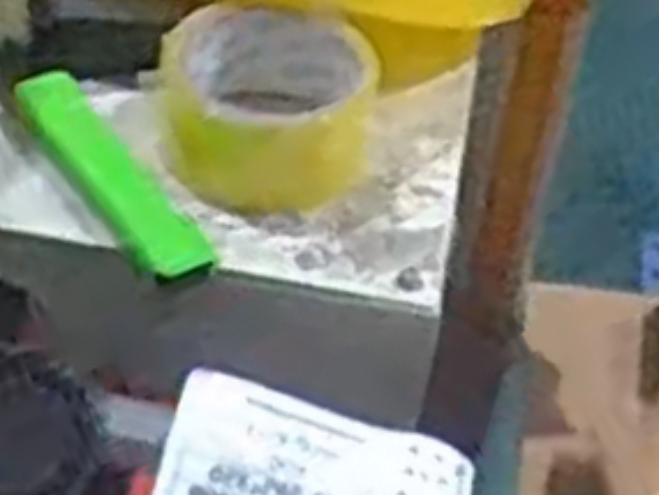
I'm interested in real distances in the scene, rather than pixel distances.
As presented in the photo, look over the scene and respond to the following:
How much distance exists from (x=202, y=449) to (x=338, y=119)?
157 mm

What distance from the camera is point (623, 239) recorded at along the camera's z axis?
2001 millimetres

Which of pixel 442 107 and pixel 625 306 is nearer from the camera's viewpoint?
pixel 442 107

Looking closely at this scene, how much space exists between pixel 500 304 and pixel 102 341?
1.043ft

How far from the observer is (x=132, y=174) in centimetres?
73.3

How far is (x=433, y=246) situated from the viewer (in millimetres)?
745

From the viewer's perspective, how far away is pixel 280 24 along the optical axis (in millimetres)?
776

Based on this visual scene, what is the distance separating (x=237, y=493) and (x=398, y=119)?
0.659 feet

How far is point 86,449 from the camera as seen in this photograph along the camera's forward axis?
2.267 ft

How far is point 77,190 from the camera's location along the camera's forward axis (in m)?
0.737

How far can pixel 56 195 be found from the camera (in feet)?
2.436

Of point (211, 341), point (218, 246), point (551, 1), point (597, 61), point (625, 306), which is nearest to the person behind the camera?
point (218, 246)

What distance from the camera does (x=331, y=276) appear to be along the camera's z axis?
0.721m

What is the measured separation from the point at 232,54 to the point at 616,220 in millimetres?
1277

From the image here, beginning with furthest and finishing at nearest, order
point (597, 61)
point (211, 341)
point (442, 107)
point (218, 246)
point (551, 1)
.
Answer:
point (597, 61) > point (211, 341) > point (551, 1) > point (442, 107) > point (218, 246)

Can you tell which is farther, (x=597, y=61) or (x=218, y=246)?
(x=597, y=61)

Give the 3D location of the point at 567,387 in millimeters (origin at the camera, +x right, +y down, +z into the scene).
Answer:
(152, 89, 1101)

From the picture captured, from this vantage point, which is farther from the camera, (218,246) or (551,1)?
(551,1)

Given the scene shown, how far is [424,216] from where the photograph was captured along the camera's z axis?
0.756 m

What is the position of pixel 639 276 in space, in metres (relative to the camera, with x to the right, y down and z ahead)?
(0.355, 0.033, 1.980)

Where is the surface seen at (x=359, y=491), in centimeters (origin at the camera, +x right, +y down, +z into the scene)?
(1.2, 9.9, 69.7)

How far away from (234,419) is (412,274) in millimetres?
97

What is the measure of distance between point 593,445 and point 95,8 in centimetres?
41.4
